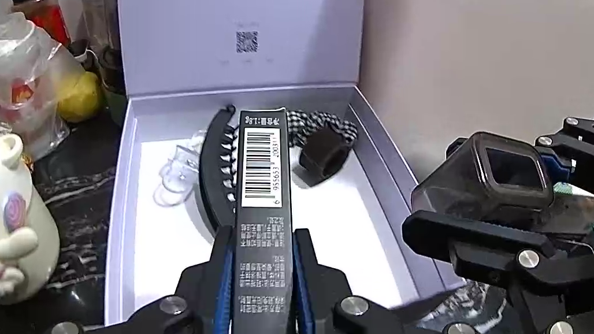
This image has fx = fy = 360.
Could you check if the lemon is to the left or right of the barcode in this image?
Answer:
left
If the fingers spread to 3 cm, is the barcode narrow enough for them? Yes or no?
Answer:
yes
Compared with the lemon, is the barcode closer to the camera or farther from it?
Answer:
closer
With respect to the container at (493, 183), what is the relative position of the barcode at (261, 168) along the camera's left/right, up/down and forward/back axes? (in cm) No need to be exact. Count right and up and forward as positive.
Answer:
(-8, 0, 2)
